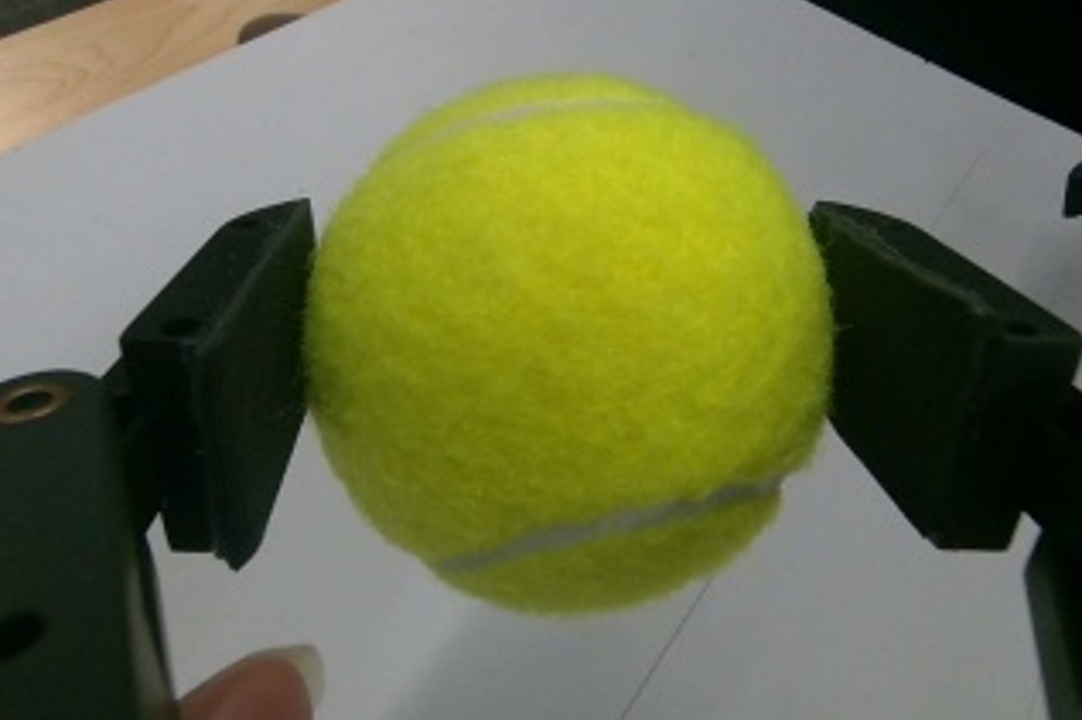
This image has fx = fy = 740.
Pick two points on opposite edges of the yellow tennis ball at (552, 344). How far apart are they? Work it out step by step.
Physical size ≈ 6.6 cm
Opposite edges: (308, 344), (831, 344)
Apparent size = 831 - 308 = 523 px
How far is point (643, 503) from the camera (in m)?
0.083
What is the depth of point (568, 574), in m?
0.088
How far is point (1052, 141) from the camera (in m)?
0.399
